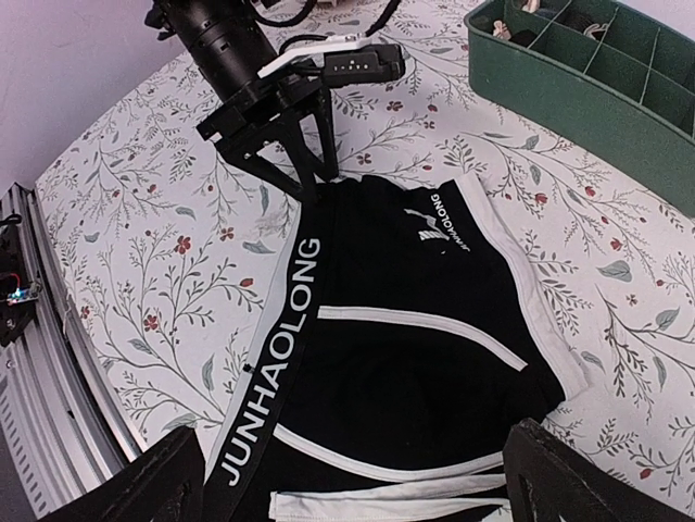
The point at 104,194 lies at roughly 37.2 centimeters from the camera.
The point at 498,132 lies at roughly 32.4 centimeters from the camera.
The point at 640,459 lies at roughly 17.8 centimeters from the camera.
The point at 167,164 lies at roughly 37.2 centimeters from the camera.
